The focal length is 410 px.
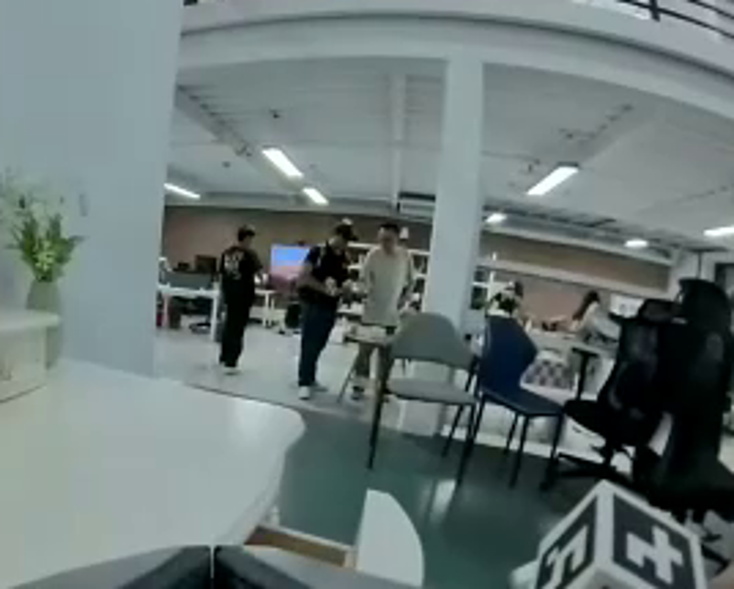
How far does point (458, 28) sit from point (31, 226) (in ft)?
9.65

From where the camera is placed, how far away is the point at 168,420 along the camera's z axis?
0.39 meters

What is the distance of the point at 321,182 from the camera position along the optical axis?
4.44 m

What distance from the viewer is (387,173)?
4473 millimetres

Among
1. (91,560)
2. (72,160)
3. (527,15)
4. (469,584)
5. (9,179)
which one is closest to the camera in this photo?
(91,560)

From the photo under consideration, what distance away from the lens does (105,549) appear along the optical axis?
0.594ft

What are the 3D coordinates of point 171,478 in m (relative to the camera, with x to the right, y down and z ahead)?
(-0.148, 0.148, 0.282)

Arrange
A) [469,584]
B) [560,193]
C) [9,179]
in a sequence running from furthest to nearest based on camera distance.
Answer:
[560,193] → [469,584] → [9,179]

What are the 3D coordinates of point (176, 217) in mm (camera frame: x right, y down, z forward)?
(-2193, -971, 4543)

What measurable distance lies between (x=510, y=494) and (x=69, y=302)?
2241mm

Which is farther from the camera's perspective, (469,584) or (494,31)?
(494,31)

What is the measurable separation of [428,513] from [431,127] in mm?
3378

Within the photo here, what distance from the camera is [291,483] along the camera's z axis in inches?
70.74

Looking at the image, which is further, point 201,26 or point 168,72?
point 201,26

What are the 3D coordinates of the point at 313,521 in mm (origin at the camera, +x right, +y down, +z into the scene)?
(-165, 908, 1527)

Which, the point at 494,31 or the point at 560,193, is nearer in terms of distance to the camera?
the point at 494,31

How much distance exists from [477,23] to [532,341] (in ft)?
6.62

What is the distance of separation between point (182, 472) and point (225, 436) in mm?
89

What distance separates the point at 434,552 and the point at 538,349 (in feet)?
5.29

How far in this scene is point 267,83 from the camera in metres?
3.23

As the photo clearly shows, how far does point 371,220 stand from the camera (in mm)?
4643

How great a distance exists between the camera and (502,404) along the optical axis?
2359 mm

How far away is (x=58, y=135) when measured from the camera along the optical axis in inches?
19.76
